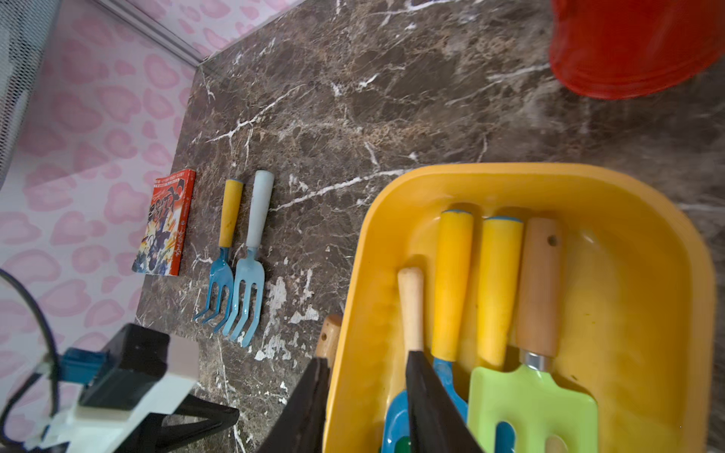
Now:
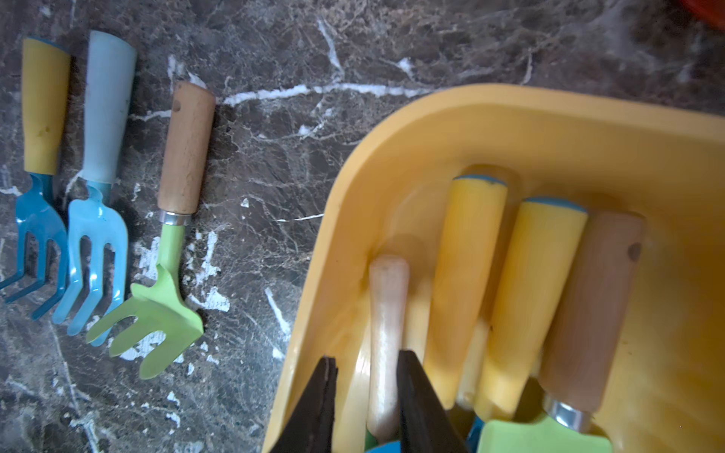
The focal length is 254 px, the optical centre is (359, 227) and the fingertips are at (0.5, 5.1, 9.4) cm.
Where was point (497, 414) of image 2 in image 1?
[485, 364]
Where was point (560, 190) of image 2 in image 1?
[507, 211]
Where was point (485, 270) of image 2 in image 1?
[464, 267]
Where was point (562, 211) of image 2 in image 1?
[506, 223]
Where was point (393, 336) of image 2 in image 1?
[415, 320]
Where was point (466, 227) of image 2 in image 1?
[447, 241]
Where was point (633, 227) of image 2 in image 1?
[550, 226]
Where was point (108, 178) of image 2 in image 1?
[256, 244]
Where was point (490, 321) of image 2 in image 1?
[476, 302]
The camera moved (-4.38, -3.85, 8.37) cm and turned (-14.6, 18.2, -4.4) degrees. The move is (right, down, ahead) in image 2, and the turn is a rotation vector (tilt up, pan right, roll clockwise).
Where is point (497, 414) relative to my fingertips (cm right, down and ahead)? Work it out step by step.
In image 1: (485, 364)
Lens distortion: small
Corrected for the turn = (485, 364) rotated by (14.6, -18.2, 4.4) degrees = (382, 286)
Disparity in y = 286 - 414 = -128 px
Pixels from centre = 286 - 227 = 59 px
Depth = (focal length * move down - pixels from centre * move ahead) / disparity = (254 * (-3.85) - 59 * 8.37) / (-128) = (-977.9 - 493.83) / (-128) = -1471.73 / (-128) = 11.5 cm
Right of the camera ~ 6.3 cm
Down from the camera ~ 7.9 cm
Offset = (right, down, depth) - fingertips = (6.3, 7.9, 11.5) - (0.5, 5.1, 9.4) = (5.8, 2.8, 2.1) cm
Is that point where the fingertips would close? no
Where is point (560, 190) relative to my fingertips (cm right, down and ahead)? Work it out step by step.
In image 1: (507, 211)
Lens distortion: small
Corrected for the turn = (507, 211) rotated by (14.6, -18.2, 4.4) degrees = (420, 157)
Disparity in x = 420 - 560 = -140 px
Pixels from centre = 420 - 359 = 61 px
Depth = (focal length * move right - pixels from centre * move ahead) / disparity = (254 * (-4.38) - 61 * 8.37) / (-140) = (-1112.52 - 510.57) / (-140) = -1623.09 / (-140) = 11.6 cm
Right of the camera = (x - centre x) * depth / focal length = (560 - 359) * 11.6 / 254 = 9.2 cm
Down from the camera = (y - centre y) * depth / focal length = (190 - 227) * 11.6 / 254 = -1.7 cm
Offset = (right, down, depth) - fingertips = (9.2, -1.7, 11.6) - (0.5, 5.1, 9.4) = (8.7, -6.8, 2.2) cm
Is that point where the fingertips would close? no
